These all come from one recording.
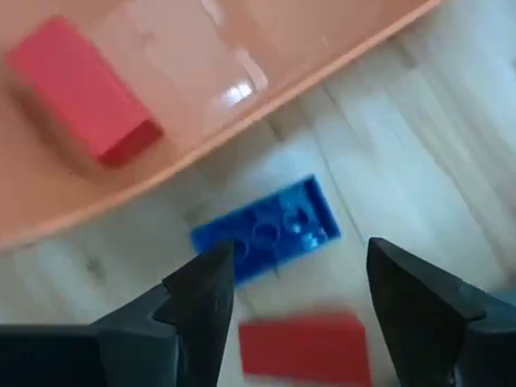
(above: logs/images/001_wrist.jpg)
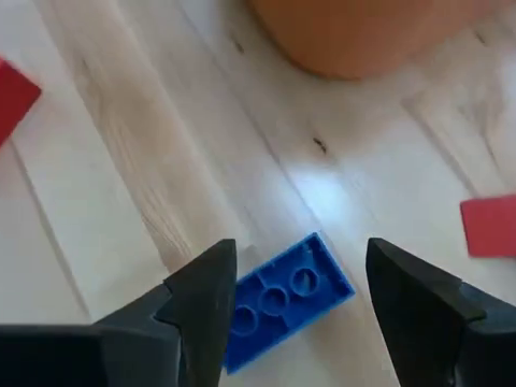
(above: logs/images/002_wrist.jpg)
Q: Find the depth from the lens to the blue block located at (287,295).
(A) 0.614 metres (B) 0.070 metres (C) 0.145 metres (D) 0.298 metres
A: C
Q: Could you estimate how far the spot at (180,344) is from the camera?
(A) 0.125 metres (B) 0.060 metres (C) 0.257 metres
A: B
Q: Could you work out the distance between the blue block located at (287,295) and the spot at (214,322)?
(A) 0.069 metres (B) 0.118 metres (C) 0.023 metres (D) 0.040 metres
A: A
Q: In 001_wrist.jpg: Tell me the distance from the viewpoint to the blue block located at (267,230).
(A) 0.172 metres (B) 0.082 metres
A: A
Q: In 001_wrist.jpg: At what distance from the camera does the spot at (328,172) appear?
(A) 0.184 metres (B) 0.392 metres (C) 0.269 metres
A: A
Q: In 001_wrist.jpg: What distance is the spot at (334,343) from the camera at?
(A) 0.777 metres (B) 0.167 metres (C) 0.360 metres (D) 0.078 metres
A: B
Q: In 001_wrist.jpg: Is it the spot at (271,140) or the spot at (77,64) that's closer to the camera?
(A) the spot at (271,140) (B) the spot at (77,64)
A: B
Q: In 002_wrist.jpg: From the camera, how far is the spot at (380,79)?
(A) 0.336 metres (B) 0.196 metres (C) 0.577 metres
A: B
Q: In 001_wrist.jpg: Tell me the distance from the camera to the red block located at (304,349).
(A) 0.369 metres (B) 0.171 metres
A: B
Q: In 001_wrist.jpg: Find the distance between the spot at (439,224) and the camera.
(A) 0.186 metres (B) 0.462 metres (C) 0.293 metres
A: A
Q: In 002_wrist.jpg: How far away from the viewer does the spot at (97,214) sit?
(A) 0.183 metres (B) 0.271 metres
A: A
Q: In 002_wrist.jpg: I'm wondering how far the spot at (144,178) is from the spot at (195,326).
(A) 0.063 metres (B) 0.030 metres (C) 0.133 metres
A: C
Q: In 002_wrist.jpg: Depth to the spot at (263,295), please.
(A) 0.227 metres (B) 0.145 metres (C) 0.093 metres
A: B
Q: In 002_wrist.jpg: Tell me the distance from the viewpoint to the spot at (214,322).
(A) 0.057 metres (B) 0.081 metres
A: B
